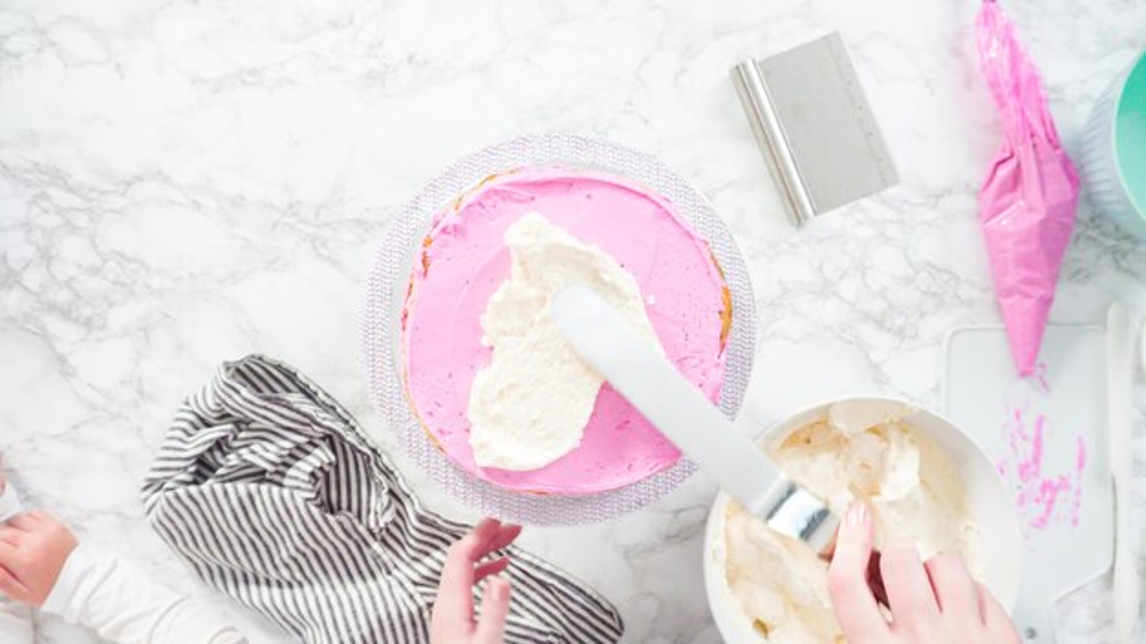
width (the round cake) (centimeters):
22.2
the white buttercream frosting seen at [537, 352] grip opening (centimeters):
11.6
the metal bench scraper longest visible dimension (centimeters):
13.5
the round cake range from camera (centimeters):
107.7
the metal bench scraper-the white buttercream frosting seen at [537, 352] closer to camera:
white buttercream frosting
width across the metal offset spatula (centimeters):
3.3
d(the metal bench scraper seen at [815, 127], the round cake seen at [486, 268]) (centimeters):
37.8
